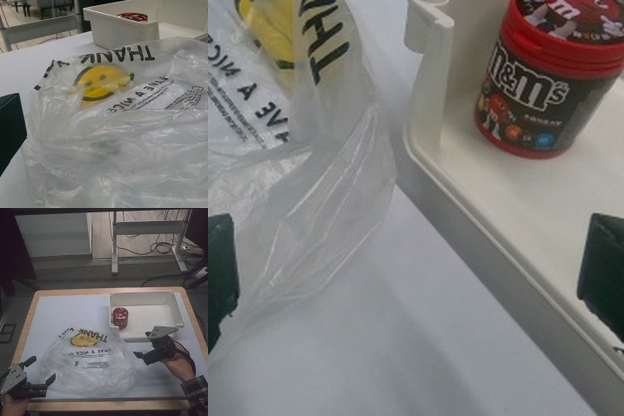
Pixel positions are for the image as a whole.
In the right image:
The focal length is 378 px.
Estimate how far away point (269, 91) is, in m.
0.246
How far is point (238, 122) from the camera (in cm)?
22.9
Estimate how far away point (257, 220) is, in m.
0.145
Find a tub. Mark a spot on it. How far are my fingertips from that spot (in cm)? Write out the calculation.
Where the fingertips would meet: at (404, 229), depth: about 11.2 cm
Tub: at (555, 73), depth: about 17.6 cm
Forward = object depth - fingertip depth = 17.6 - 11.2 = 6.4 cm
Right of the fingertips: about 7.6 cm
Down from the fingertips: about -6.9 cm
Straight-line distance = sqrt(forward^2 + right^2 + down^2) = sqrt(6.4^2 + 7.6^2 + (-6.9)^2) = 12.1 cm
